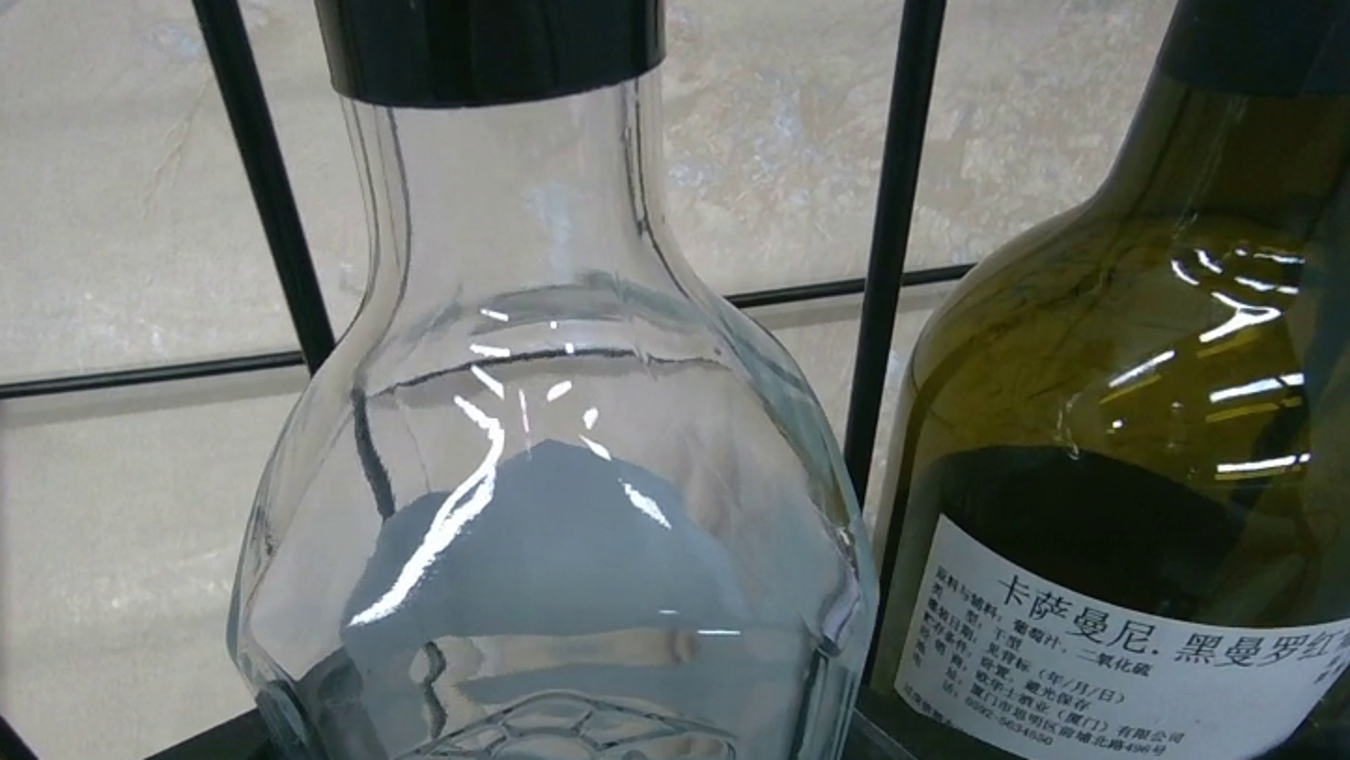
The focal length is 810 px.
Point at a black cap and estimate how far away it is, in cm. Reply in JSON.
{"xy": [432, 55], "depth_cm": 7.5}
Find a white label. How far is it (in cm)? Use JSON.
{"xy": [1136, 699], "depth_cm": 12.0}
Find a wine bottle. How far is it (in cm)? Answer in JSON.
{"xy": [1125, 533], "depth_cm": 10.9}
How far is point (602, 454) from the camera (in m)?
0.096
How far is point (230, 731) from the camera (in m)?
0.096
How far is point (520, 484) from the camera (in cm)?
9.4
